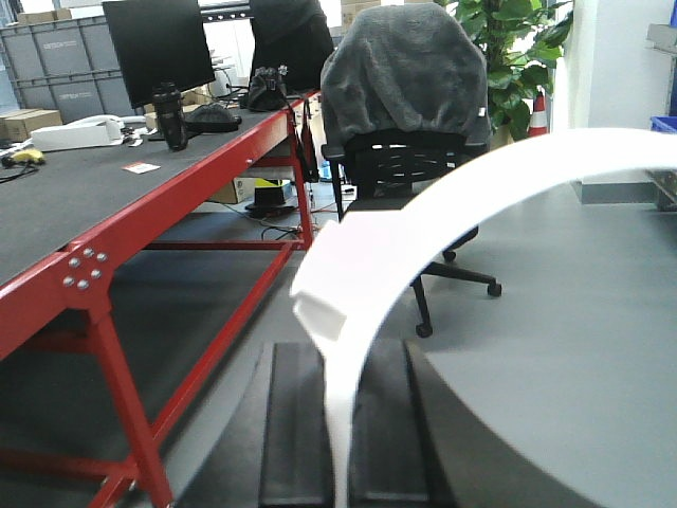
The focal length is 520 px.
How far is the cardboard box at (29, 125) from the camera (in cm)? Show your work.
Physical size ≈ 21.9 cm
Edge pixels: (8, 131), (60, 117)
Size in pixels = sqrt((60 - 8)^2 + (131 - 117)^2) = 54 px
Distance = focal length * physical size / size in pixels = 520 * 21.9 / 54 = 210.9 cm
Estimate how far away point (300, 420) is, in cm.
8.4
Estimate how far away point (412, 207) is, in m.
0.11
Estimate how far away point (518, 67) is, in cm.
287.6
